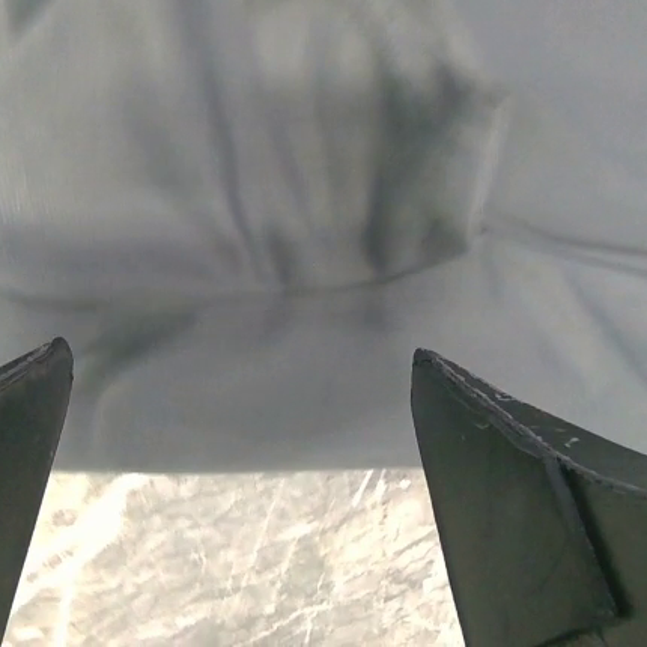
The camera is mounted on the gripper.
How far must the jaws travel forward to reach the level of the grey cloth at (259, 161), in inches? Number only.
3
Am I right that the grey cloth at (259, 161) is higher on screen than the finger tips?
yes
